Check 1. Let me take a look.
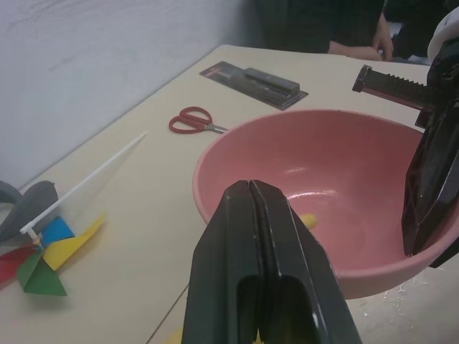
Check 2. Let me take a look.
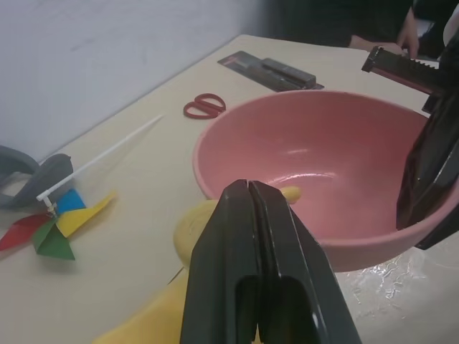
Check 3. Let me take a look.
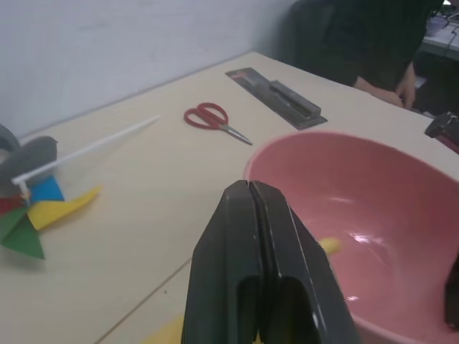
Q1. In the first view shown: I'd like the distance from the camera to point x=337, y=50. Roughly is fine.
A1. 908 millimetres

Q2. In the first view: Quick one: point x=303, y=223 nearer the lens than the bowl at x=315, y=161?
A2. yep

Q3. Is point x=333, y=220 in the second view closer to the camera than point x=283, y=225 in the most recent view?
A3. nope

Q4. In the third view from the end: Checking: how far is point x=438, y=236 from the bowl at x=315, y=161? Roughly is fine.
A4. 113 millimetres

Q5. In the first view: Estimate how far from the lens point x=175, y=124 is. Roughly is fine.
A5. 602 millimetres

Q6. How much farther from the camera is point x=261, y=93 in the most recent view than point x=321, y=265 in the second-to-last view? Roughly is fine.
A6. 625 millimetres

